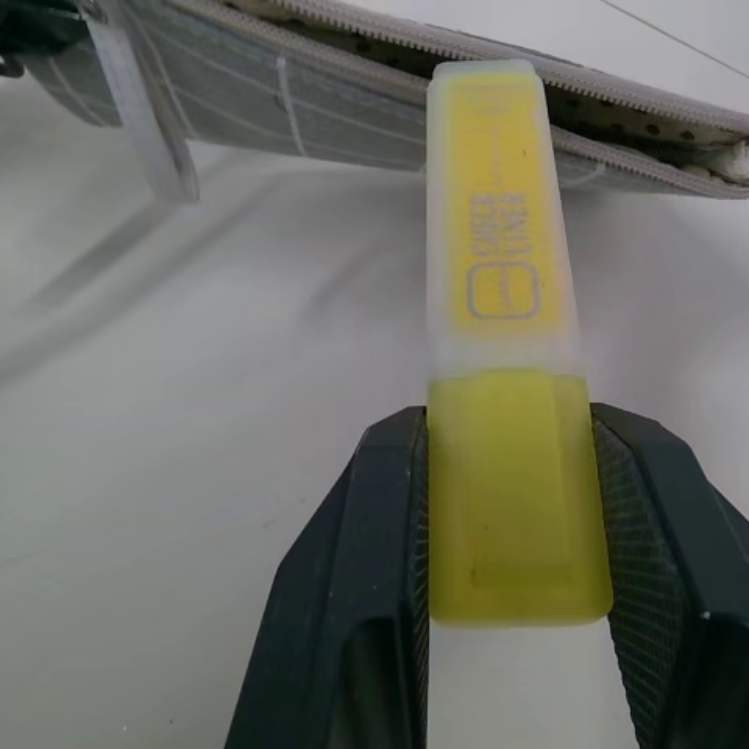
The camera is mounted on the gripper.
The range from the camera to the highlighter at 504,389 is 3 inches.
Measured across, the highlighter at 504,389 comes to 1 inch.
